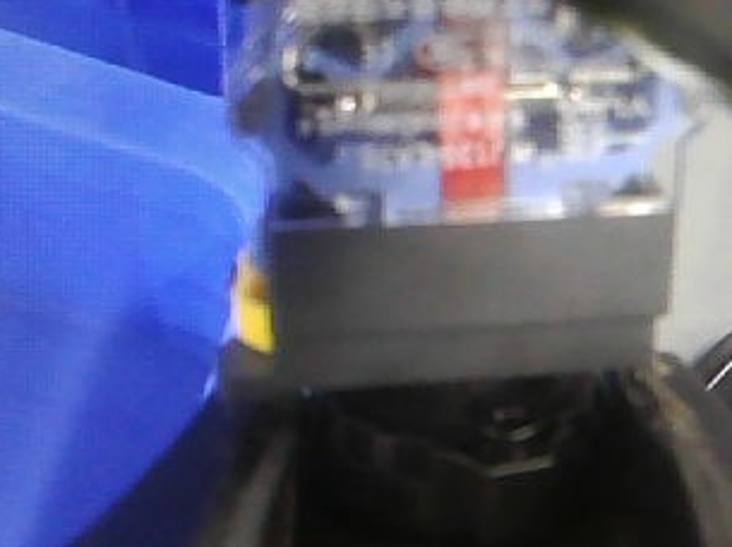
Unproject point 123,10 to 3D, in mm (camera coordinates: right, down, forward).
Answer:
(-61, -66, 296)

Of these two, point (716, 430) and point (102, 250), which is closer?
point (716, 430)

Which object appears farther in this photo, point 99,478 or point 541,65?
point 99,478

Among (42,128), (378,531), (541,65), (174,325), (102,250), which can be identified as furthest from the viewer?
(174,325)

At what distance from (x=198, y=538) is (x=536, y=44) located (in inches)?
1.66

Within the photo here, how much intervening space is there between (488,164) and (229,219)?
0.458ft

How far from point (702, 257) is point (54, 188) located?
38.57 inches

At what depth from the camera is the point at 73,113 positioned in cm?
21.3

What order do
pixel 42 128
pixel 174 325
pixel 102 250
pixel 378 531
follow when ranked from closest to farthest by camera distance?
pixel 378 531, pixel 42 128, pixel 102 250, pixel 174 325

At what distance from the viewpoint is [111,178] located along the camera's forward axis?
0.229 m

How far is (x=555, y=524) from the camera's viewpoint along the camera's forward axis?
0.109 metres

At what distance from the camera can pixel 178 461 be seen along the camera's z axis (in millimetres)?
96

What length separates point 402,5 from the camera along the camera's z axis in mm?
81

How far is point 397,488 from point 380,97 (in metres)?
0.037

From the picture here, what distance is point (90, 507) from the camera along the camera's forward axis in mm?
346

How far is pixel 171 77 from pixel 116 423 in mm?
102

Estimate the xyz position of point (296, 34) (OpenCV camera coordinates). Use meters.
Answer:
(-0.005, -0.017, 0.083)

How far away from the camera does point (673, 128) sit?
0.092m

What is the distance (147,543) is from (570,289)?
39 millimetres

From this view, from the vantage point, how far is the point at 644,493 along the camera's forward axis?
3.98 inches

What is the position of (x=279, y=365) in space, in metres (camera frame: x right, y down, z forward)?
(-0.007, 0.007, 0.098)

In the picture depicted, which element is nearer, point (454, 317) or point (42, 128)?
point (454, 317)

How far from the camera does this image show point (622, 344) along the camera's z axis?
100mm
